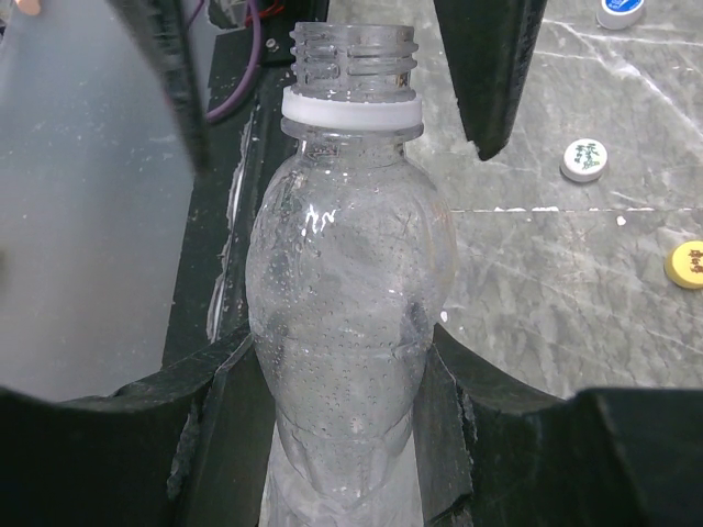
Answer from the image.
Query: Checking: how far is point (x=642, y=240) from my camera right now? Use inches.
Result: 11.7 inches
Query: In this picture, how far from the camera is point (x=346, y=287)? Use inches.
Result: 3.6 inches
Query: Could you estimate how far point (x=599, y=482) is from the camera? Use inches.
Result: 1.3 inches
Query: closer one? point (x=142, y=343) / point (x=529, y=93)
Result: Point (x=529, y=93)
